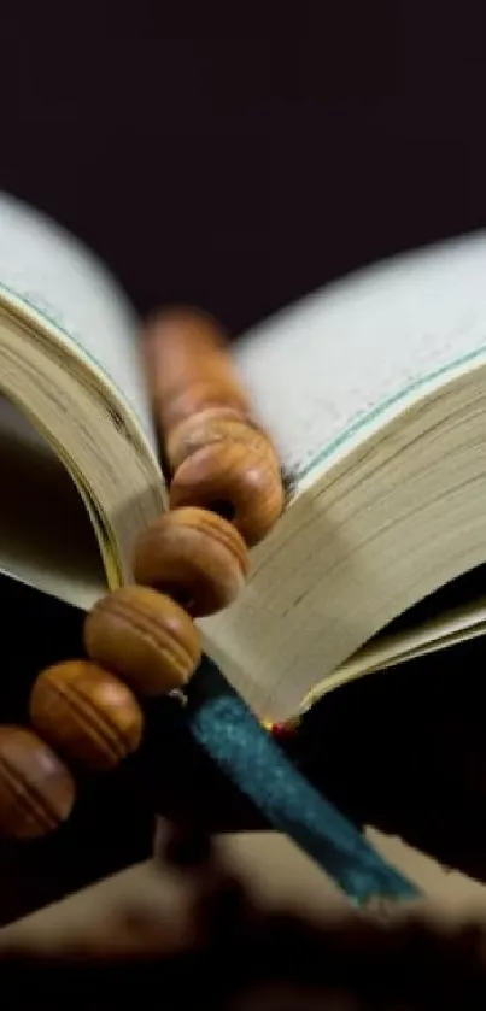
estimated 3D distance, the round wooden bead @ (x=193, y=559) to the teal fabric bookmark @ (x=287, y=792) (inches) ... 0.9
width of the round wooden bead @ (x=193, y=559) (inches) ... 0.4
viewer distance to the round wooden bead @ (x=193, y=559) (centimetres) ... 19.0
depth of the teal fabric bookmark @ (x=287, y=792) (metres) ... 0.183
